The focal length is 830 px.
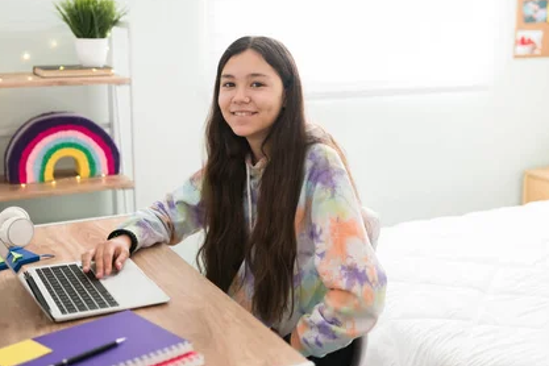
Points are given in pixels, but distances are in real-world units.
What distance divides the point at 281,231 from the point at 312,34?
188 cm

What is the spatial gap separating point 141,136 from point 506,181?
1.86 meters

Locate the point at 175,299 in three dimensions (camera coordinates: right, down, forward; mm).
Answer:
(-184, 218, 1568)

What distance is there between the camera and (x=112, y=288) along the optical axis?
160 centimetres

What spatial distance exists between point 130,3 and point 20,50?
43 centimetres

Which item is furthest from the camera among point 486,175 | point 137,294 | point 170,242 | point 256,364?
point 486,175

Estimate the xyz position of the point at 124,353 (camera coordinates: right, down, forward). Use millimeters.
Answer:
(-223, 253, 1251)

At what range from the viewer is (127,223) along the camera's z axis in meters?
1.87

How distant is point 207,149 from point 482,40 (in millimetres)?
2268

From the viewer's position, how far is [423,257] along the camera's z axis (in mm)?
2562

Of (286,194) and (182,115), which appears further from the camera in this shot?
(182,115)

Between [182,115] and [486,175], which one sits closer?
[182,115]

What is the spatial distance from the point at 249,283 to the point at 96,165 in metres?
1.16

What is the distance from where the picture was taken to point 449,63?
3.76 meters

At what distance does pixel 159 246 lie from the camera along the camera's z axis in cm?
189

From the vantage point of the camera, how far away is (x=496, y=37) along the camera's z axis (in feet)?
12.5

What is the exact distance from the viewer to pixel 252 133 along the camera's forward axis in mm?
1788

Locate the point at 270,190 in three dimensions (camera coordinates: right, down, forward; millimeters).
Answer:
(-8, 15, 1719)

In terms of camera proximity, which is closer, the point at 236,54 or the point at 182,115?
the point at 236,54

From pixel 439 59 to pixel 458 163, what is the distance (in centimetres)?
52

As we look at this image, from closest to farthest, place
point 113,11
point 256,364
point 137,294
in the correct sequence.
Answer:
point 256,364 < point 137,294 < point 113,11

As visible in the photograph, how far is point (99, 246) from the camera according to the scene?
1752mm

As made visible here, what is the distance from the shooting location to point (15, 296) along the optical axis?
5.27ft
